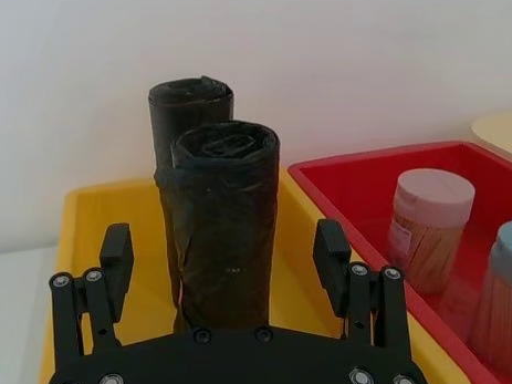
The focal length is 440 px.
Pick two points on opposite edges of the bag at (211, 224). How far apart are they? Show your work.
Physical size ≈ 4.6 cm
Edge pixels: (169, 224), (274, 224)
Apparent size = 274 − 169 = 105 px
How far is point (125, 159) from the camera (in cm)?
37.9
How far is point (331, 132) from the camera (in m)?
0.409
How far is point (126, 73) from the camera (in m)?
0.343
